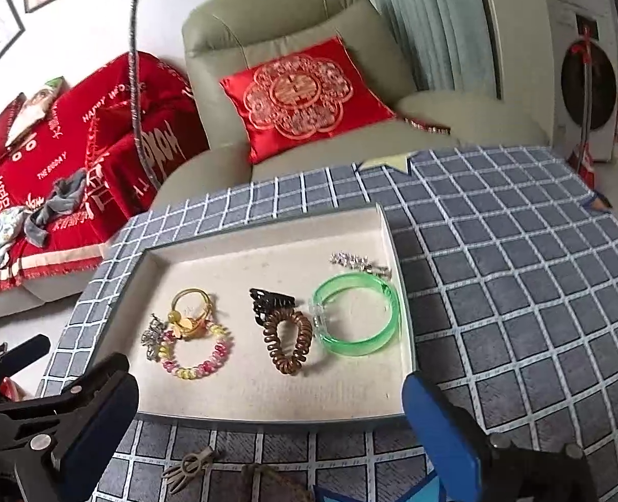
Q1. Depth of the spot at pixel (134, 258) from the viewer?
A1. It's roughly 430 millimetres from the lens.

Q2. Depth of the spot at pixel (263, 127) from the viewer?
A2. It's roughly 818 millimetres from the lens.

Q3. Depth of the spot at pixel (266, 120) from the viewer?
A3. It's roughly 817 millimetres from the lens.

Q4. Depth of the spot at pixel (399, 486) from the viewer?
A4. It's roughly 150 millimetres from the lens.

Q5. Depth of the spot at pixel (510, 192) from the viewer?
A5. It's roughly 328 millimetres from the lens.

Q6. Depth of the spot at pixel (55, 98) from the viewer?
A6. It's roughly 1216 millimetres from the lens.

